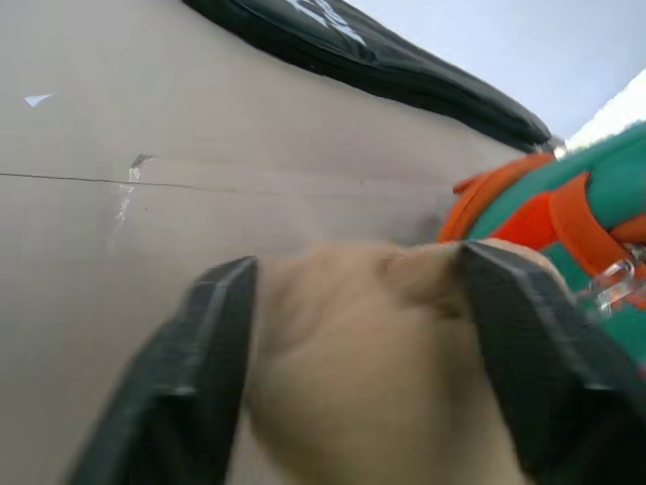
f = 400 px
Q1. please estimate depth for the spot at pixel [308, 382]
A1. 3.3 inches

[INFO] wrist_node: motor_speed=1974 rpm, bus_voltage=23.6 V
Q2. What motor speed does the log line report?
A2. The log line reports a motor speed of 1974 rpm.

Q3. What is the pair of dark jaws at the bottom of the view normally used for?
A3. They are used for grasping and holding objects.

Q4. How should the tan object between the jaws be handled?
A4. It should be held gently, with only enough pressure to keep it from slipping.

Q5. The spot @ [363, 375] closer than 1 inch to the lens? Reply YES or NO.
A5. NO

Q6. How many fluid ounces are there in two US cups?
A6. 16 US fluid ounces

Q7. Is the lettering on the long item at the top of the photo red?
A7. No, the lettering is white.

